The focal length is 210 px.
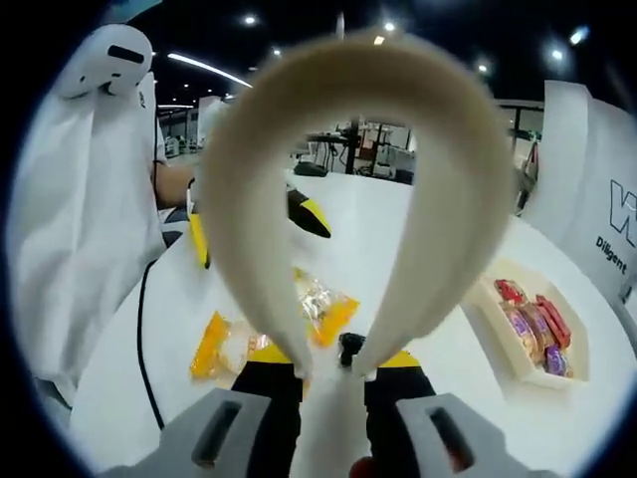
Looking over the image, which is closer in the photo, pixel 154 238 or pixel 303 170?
pixel 154 238

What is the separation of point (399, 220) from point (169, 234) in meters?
0.47

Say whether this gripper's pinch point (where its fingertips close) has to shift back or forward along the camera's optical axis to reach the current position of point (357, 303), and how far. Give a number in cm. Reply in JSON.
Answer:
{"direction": "forward", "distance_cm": 4.3}

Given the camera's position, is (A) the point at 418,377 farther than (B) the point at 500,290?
No

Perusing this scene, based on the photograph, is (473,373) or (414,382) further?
(473,373)

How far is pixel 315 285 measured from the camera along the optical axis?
0.570 feet

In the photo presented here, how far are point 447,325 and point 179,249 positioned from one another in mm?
299

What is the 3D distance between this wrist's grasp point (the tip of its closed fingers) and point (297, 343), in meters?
0.07

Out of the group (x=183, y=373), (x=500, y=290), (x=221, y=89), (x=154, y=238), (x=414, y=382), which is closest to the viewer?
(x=414, y=382)

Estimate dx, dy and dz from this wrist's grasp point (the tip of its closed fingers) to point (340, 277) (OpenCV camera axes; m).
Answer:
(0.000, -0.026, 0.079)

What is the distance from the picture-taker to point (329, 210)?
35.5 cm

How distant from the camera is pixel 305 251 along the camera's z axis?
9.36 inches

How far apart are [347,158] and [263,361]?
98.1cm

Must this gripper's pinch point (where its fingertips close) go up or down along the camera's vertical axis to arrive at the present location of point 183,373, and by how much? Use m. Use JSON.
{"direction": "down", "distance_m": 0.027}

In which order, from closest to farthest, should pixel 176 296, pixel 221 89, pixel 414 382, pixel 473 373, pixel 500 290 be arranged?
pixel 414 382 < pixel 473 373 < pixel 176 296 < pixel 500 290 < pixel 221 89

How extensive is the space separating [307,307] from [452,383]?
127 mm

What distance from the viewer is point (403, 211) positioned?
1.353 feet

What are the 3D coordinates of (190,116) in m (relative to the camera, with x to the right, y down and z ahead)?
(-3.763, -3.571, 3.931)

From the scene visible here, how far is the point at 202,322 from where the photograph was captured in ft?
0.44

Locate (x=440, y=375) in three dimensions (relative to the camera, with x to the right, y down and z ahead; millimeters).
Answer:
(82, 94, 118)

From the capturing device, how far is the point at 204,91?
362.9cm

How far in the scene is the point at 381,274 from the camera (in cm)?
21.9

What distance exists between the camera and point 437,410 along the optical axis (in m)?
0.05

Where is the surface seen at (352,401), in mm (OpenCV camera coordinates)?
(14, 93, 102)

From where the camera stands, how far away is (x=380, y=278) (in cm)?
21.3

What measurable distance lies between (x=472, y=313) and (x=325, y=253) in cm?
17.9

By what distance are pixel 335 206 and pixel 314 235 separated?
0.407ft
